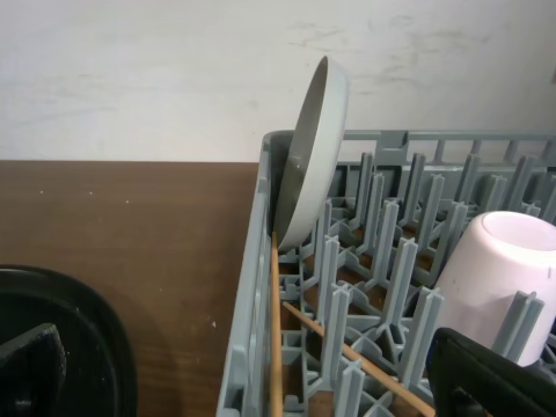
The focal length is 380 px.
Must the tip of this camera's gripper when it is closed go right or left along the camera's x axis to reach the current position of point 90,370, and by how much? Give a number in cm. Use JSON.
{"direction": "left", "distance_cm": 13.6}

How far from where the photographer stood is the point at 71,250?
1.361ft

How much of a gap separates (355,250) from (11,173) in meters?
0.58

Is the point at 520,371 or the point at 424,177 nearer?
the point at 520,371

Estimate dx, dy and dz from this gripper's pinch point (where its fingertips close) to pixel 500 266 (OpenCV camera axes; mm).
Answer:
(144, 1, 147)

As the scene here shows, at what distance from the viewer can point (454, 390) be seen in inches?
3.47

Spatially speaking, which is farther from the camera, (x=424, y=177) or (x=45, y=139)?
(x=45, y=139)

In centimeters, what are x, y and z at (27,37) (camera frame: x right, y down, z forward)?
(-39.1, -26.7, 54.4)

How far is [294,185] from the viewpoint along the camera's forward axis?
0.32m

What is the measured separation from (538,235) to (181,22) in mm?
503

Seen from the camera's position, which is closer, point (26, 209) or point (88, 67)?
point (26, 209)

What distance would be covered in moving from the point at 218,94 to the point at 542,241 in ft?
1.53

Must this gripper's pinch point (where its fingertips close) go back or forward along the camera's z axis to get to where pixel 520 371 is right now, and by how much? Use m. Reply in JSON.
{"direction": "back", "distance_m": 0.020}

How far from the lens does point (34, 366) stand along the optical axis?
0.08 meters

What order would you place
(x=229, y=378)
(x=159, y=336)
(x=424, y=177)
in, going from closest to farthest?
1. (x=229, y=378)
2. (x=159, y=336)
3. (x=424, y=177)

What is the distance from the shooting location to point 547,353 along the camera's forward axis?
0.29m

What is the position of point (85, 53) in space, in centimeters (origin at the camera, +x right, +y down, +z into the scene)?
(-30.1, -24.2, 55.5)

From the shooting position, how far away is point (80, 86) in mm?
579

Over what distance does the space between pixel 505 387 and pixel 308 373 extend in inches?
8.16

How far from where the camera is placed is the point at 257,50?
1.801ft

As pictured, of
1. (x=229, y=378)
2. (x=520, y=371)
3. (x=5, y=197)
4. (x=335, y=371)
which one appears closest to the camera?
(x=520, y=371)

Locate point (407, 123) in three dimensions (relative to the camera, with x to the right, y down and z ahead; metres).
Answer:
(0.196, -0.131, 0.597)

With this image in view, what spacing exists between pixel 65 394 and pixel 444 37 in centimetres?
59.9

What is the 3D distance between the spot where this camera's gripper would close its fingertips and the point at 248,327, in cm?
9.6

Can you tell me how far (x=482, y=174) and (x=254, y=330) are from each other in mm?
355

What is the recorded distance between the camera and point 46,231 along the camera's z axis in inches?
17.70

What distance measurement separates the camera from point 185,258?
16.03 inches
